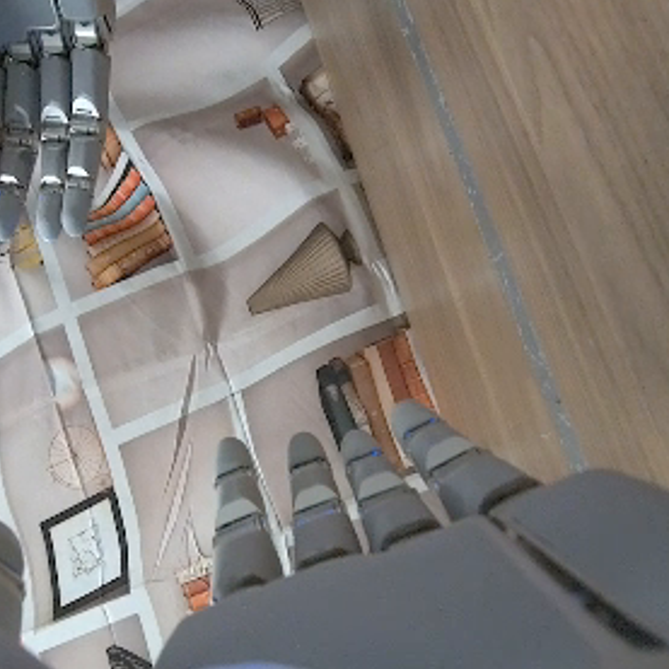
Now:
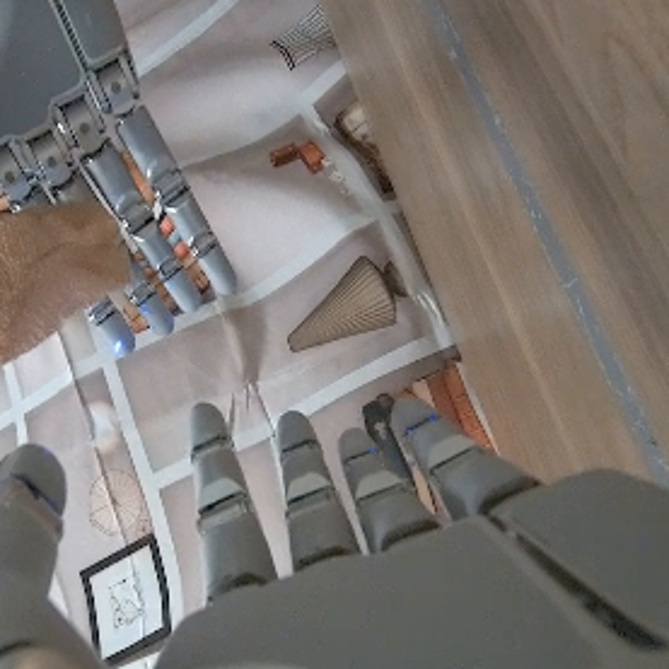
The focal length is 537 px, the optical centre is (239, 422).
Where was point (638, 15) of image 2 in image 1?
[551, 16]
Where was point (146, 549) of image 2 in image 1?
[104, 502]
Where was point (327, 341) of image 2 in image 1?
[285, 305]
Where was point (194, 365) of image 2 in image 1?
[155, 324]
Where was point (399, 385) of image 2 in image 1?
[351, 349]
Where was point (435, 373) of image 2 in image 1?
[386, 339]
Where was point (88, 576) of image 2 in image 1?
[47, 527]
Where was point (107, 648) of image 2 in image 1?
[65, 597]
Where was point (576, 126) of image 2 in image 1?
[503, 111]
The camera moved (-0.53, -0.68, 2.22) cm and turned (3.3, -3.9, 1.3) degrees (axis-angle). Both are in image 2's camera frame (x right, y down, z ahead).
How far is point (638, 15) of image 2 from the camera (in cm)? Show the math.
Same point in image 1: (551, 16)
Lens distortion: small, but non-square pixels can throw off triangulation
Depth by eye ≈ 17.8 cm
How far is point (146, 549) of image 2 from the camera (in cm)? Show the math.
Same point in image 1: (104, 502)
Lens distortion: small, but non-square pixels can throw off triangulation
Depth by eye ≈ 59.9 cm
